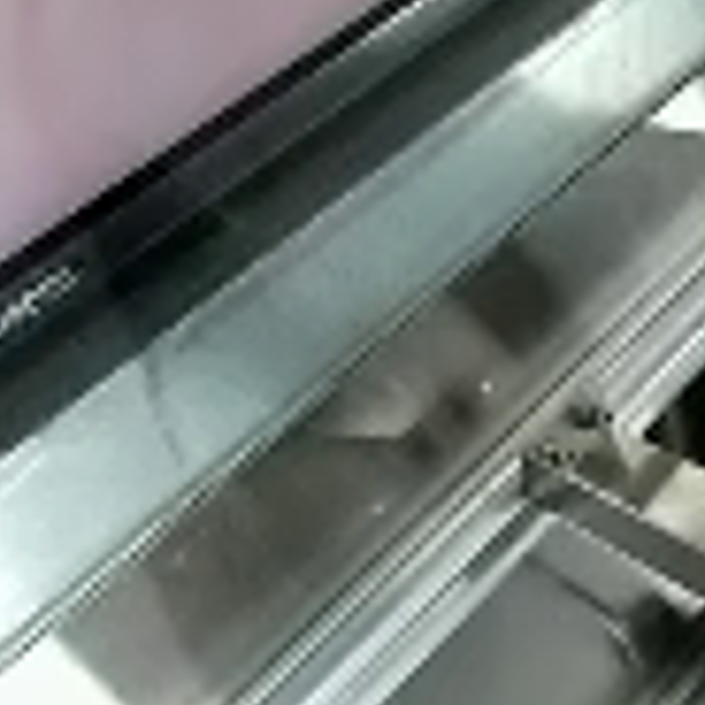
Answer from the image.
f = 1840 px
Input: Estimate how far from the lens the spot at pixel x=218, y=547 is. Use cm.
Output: I'd estimate 44 centimeters.
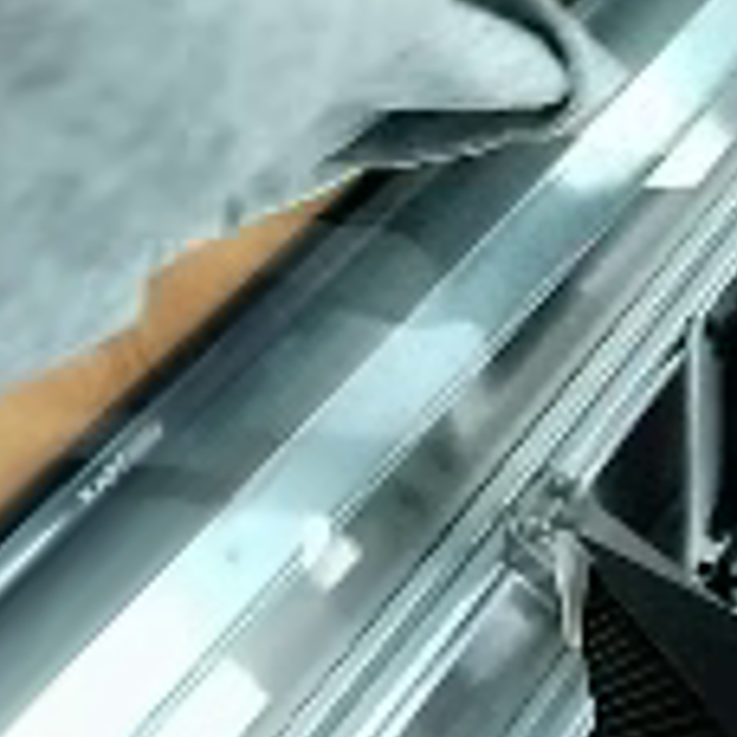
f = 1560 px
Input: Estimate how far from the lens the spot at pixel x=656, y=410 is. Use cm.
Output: I'd estimate 57 centimeters.
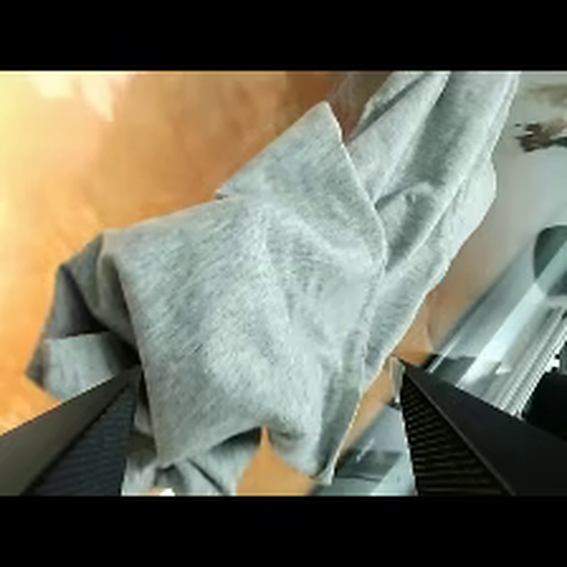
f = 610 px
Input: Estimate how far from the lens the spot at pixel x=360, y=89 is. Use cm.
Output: I'd estimate 41 centimeters.
